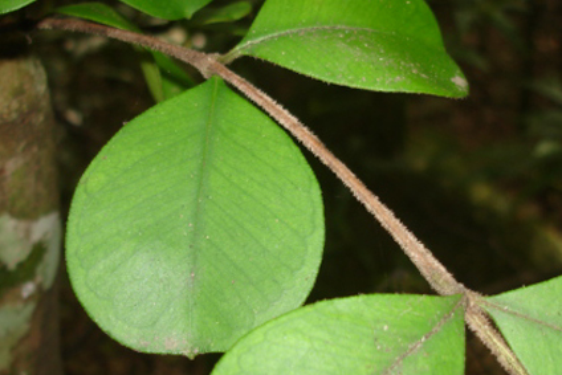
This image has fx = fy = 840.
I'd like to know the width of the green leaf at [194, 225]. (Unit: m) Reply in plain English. To grasp the green leaf at [194, 225], the gripper must open about 0.048 metres.
